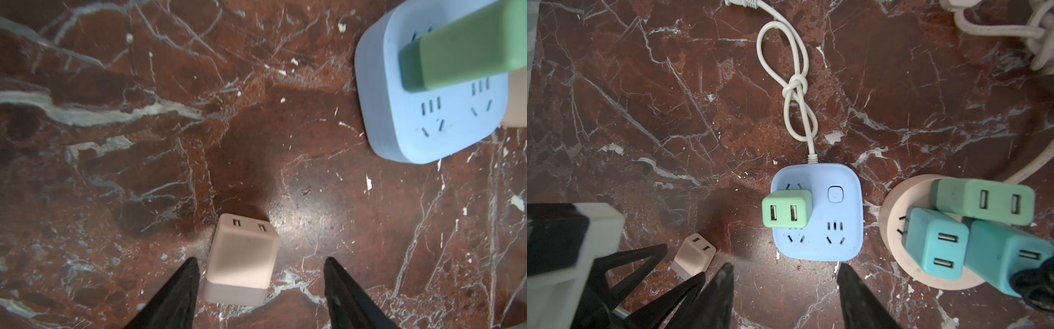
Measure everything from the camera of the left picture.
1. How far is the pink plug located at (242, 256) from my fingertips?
2.2 cm
